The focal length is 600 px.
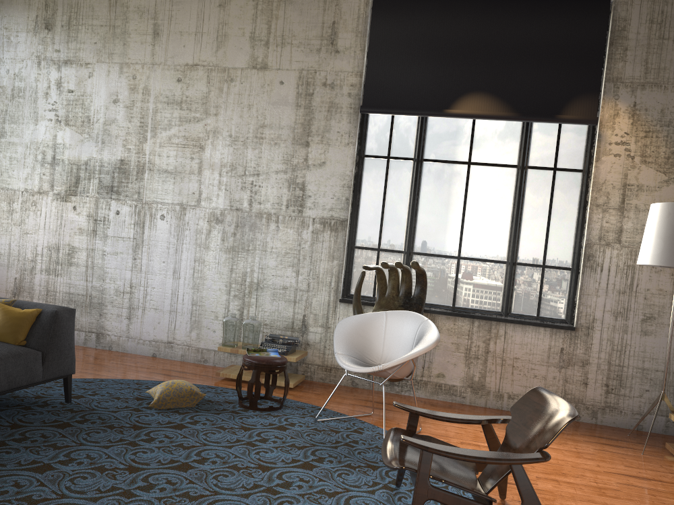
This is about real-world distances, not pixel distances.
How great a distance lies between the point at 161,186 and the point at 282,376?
2.74m

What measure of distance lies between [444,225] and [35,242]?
5103mm

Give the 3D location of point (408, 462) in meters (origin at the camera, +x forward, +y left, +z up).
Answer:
(3.39, -0.41, -1.20)

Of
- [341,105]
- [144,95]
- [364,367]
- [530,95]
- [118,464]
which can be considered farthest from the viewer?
[144,95]

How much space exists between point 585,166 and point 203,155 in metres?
4.27

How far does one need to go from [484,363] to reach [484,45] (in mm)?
3395

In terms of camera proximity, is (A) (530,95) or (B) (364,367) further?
(A) (530,95)

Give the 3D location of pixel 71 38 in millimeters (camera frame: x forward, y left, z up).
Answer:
(7498, 3289, 2659)

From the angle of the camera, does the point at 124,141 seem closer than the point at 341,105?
No

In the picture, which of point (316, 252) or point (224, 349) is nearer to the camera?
point (224, 349)

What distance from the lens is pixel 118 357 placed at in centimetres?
696

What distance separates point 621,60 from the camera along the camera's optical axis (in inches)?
242

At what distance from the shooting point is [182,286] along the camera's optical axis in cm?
714

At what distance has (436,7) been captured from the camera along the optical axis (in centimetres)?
651

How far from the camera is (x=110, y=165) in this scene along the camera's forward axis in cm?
736

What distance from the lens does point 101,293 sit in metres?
7.36

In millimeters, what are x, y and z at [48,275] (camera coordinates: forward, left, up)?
(7523, 3633, -286)

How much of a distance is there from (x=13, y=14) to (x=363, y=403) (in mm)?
6527

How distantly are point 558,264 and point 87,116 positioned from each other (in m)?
5.83

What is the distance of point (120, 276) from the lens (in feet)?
24.0

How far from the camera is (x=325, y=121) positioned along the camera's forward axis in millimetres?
6793

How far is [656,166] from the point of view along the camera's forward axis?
6055 millimetres

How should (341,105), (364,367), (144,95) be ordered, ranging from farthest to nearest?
(144,95) > (341,105) > (364,367)
